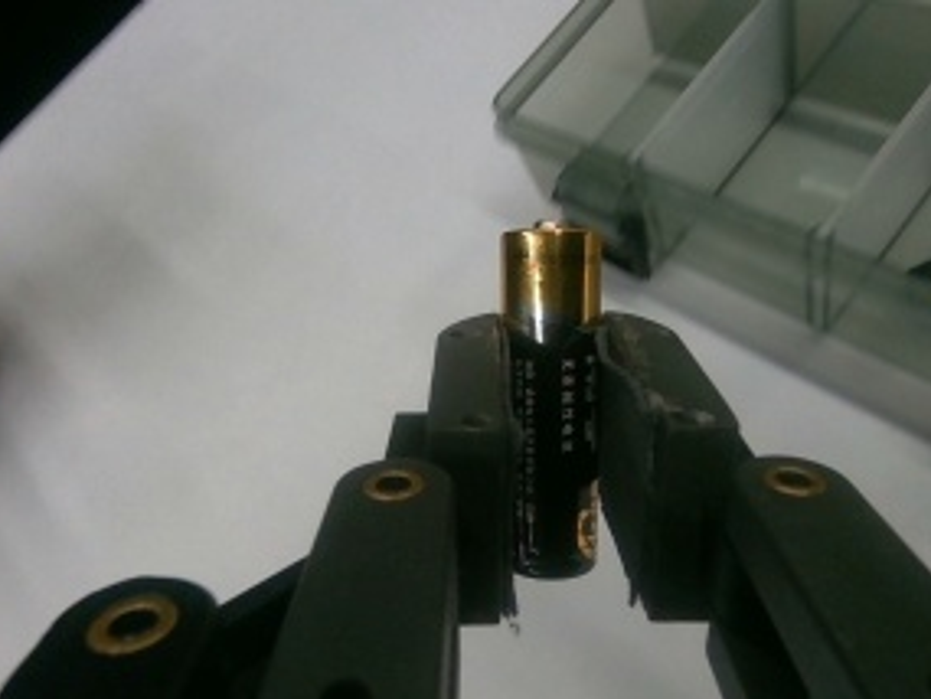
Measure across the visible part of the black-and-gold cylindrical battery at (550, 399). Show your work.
Physical size ≈ 5.0 cm
Edges: (550, 223), (550, 576)
Size in the image = 576 − 223 = 353 px
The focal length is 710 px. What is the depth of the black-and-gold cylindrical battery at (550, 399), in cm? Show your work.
Depth = focal length × physical size ÷ size in the image = 710 × 5.0 ÷ 353 = 10.1 cm
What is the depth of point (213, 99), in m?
0.331
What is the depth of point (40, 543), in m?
0.249
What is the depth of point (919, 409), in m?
0.161
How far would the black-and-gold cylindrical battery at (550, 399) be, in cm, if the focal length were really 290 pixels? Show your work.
Depth = focal length × physical size ÷ size in the image = 290 × 5.0 ÷ 353 = 4.1 cm
